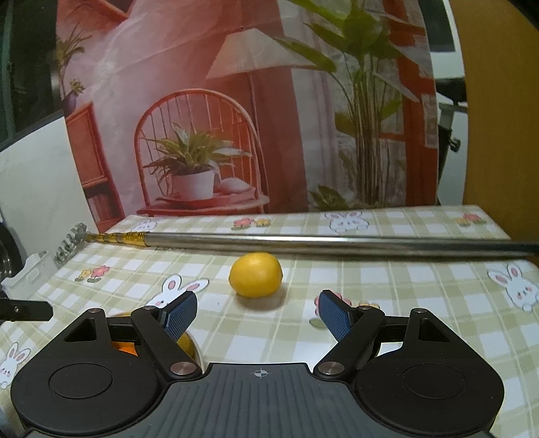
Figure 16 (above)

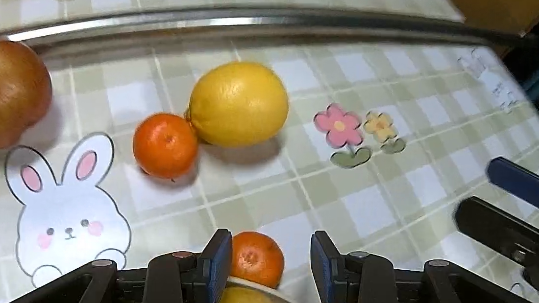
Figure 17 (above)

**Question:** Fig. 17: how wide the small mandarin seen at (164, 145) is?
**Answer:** About 3.8 cm.

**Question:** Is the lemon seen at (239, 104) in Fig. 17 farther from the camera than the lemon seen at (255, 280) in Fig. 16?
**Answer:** No.

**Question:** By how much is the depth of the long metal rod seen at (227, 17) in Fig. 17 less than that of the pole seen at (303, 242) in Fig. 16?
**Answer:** 8.1 cm.

